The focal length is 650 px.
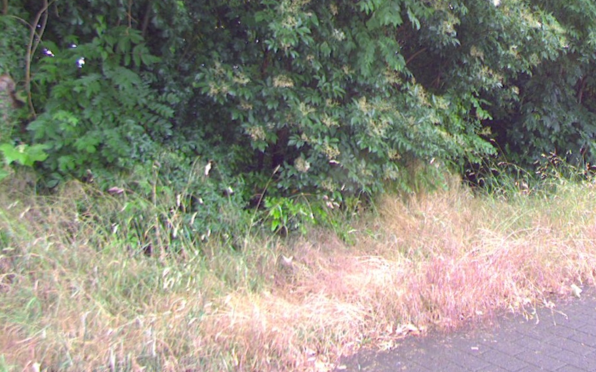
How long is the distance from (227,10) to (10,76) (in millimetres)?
1496

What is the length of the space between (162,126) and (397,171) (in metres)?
1.85

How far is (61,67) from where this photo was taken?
15.7 feet

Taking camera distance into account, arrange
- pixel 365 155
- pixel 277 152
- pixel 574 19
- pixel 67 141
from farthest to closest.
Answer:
pixel 574 19, pixel 277 152, pixel 365 155, pixel 67 141

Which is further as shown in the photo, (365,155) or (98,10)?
(365,155)

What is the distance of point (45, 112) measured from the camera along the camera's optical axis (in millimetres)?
4321

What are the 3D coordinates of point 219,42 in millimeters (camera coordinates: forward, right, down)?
(4794, -572, -1017)

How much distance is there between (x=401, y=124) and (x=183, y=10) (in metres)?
2.07

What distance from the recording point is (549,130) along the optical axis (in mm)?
8072

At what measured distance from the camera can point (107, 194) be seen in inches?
158

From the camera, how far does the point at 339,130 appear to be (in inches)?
197

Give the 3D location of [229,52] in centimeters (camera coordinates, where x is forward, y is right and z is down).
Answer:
(490, -51, -97)

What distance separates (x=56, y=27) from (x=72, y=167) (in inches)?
35.6

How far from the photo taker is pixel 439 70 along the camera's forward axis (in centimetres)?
632

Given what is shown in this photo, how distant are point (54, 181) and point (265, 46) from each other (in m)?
1.67

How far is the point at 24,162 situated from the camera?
12.1 ft

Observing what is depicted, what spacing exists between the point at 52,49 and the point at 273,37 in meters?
1.50

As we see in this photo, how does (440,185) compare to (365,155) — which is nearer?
(365,155)

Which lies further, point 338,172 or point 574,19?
point 574,19

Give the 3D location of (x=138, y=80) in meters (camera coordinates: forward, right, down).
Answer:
(4.72, -1.13, -0.73)

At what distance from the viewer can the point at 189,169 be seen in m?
4.70

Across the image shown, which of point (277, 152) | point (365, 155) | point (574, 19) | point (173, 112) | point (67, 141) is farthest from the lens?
point (574, 19)

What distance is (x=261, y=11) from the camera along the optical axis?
4.43 meters
